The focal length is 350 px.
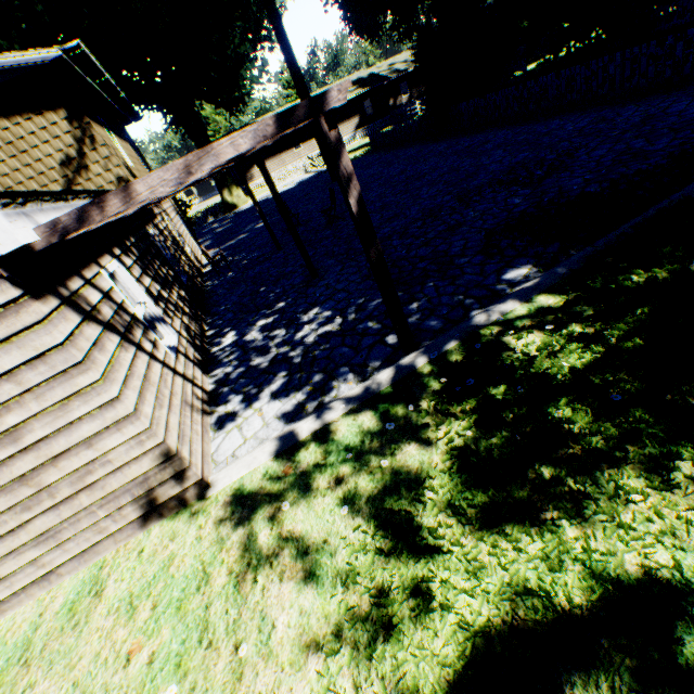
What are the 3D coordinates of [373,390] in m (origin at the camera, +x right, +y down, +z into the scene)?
(0.35, 0.58, 4.55)

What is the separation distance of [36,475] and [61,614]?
157 cm

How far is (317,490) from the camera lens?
3.67m

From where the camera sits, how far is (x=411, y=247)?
8094mm

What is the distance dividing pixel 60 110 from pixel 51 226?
10195mm

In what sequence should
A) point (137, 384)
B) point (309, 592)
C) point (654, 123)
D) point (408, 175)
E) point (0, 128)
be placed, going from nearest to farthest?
point (309, 592), point (137, 384), point (654, 123), point (0, 128), point (408, 175)

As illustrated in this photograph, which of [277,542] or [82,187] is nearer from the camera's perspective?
[277,542]

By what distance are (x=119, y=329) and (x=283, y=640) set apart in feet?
12.4

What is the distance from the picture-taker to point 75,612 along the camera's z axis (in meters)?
3.64

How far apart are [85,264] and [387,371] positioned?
4.13 m

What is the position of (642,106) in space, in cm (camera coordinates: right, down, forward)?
(833, -677, 978)

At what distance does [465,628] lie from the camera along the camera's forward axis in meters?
2.29

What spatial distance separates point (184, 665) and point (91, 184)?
12471 mm

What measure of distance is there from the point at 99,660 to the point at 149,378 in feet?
8.90

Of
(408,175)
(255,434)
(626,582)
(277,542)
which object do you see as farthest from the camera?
(408,175)

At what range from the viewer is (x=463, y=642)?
2.22 metres

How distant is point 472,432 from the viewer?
11.5 ft

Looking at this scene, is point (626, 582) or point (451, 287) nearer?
point (626, 582)

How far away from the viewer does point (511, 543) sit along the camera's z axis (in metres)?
2.60

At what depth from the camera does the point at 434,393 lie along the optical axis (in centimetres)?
409

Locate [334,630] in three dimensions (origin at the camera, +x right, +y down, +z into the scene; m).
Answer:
(-0.09, 2.12, 2.60)

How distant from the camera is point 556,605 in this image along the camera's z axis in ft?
7.32

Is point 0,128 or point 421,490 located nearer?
point 421,490
